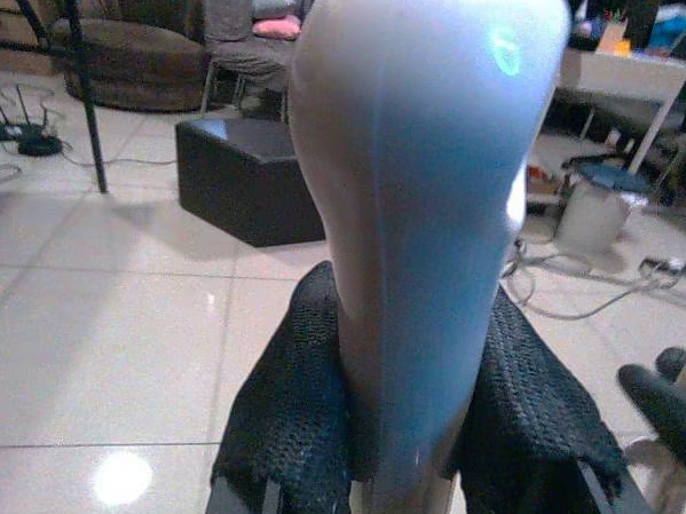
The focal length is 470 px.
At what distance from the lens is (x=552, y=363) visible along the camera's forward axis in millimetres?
61

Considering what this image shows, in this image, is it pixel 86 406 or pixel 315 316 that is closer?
pixel 315 316

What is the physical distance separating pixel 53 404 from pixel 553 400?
100.8 cm

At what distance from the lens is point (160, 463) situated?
2.646 ft

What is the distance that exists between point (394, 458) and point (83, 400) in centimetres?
97.5

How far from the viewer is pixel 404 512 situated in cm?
7.5

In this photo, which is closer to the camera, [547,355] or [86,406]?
[547,355]

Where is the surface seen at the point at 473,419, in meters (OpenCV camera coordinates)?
(0.018, 0.022, 0.063)

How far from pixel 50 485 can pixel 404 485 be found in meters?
0.896

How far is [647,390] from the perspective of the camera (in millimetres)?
211

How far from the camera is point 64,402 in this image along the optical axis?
2.832 feet

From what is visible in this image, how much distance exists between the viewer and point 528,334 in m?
0.064

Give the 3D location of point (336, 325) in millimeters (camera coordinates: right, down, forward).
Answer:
(-1, 10, 65)

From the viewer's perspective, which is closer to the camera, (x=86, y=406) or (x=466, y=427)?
(x=466, y=427)

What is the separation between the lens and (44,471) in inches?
30.26

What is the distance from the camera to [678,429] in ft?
0.647

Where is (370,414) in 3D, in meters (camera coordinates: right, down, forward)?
(0.004, 0.021, 0.063)

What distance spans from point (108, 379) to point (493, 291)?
3.318 feet

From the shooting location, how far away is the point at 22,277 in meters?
1.098

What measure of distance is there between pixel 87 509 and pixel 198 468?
0.170 m

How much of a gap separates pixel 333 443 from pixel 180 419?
92.0 cm
